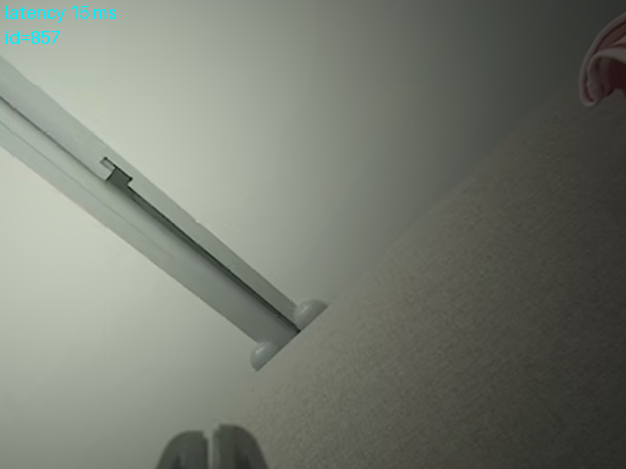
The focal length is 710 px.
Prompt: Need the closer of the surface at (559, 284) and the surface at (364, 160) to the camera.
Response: surface at (559, 284)

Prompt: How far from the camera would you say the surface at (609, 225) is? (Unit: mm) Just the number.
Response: 309

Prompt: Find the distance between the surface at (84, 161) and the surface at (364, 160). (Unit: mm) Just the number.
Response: 282

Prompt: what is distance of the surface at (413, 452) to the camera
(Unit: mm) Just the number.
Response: 286

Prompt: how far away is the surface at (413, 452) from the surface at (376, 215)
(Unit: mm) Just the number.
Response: 507

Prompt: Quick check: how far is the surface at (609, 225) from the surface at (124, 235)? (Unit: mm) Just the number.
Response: 544

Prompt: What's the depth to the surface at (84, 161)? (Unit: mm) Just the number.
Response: 714

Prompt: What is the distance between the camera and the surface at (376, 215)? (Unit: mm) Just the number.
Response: 781

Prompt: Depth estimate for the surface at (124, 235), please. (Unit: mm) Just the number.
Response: 750

